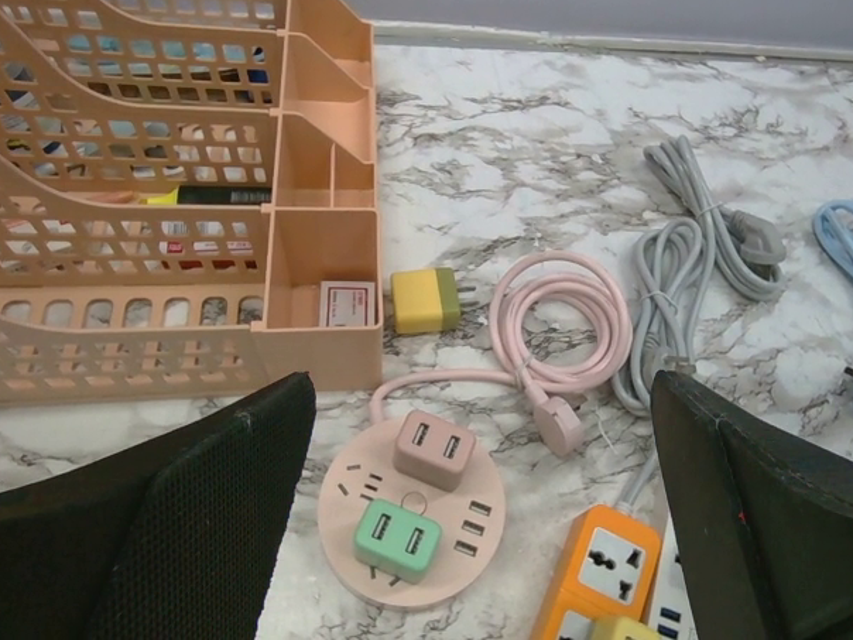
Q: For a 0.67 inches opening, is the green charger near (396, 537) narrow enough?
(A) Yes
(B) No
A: (B) No
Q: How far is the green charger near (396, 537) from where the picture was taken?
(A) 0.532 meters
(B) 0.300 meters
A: (B) 0.300 meters
